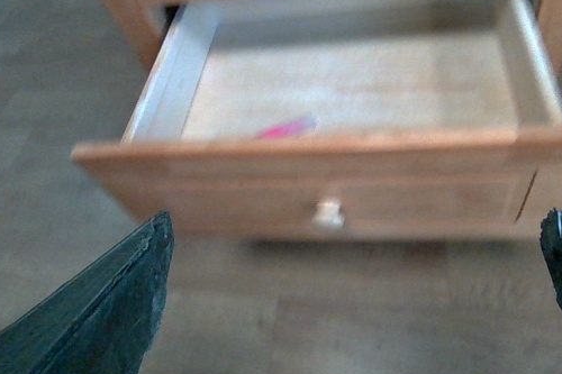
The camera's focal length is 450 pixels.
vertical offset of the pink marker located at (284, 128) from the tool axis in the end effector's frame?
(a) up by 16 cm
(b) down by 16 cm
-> b
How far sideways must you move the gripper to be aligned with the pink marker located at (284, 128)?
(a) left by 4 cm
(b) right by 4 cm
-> a
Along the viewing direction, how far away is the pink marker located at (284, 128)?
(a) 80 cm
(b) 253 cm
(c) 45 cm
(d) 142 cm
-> c
